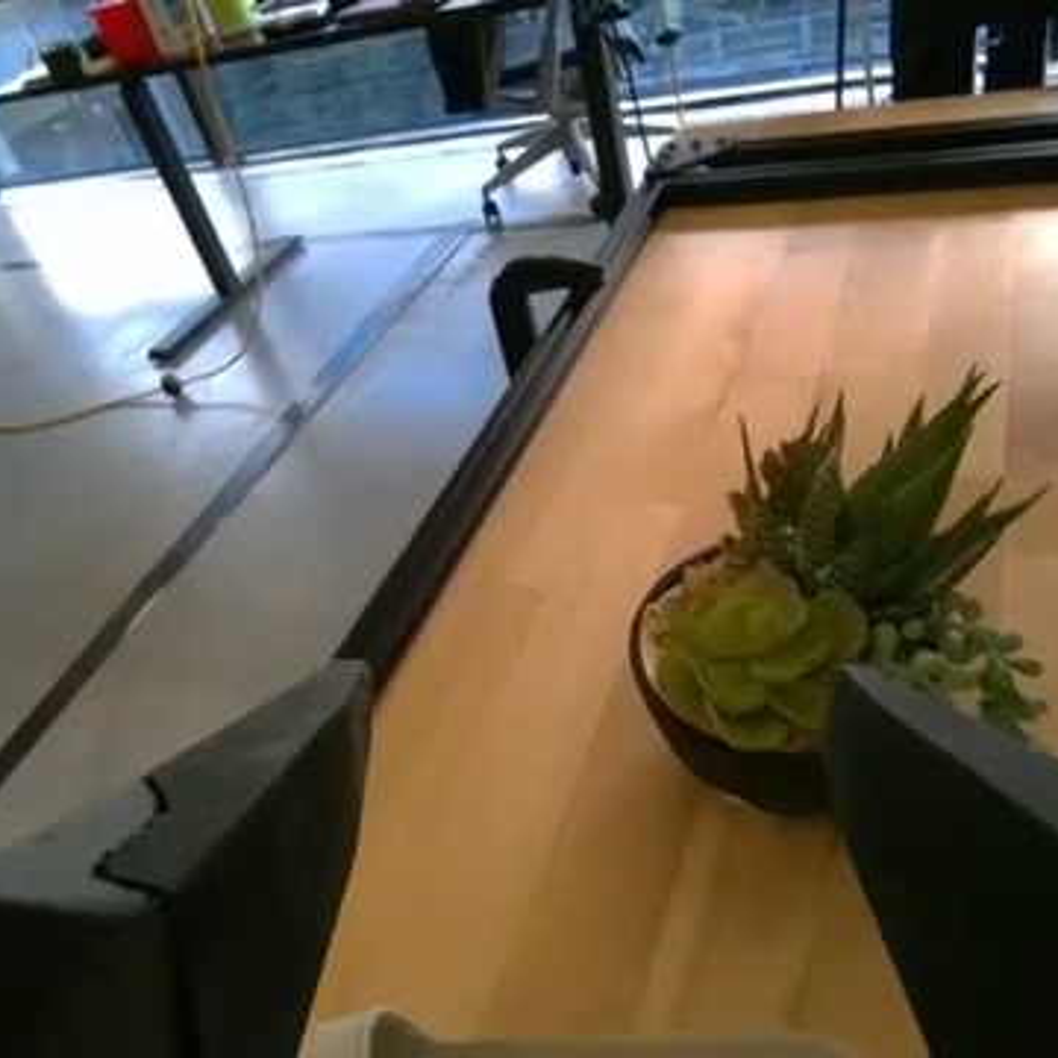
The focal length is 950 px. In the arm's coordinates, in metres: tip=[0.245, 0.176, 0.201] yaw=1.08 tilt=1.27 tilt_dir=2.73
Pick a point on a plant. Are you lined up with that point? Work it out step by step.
Plant: pixel (830, 601)
Spot straight below the gripper: below the image
Offset right in the image ≈ 0.058 m
Offset up in the image ≈ 0.148 m
Image right, in the arm's axes = (cos(yaw), sin(yaw)) = (cos(1.08), sin(1.08)) = (0.471, 0.882)
Image up, in the arm's axes = (-sin(yaw), cos(yaw)) = (-0.882, 0.471)
Move = offset right · image right + offset up · image up = 0.058 · (0.471, 0.882) + 0.148 · (-0.882, 0.471) = (-0.103, 0.121) m
Target = tip + move = (0.245, 0.176) + (-0.103, 0.121) = (0.142, 0.297) m
Length of the move = √((-0.103)² + 0.121²) = 0.159 m
Lined up (within 0.02 m)? 0.159 ≥ 0.02, so no
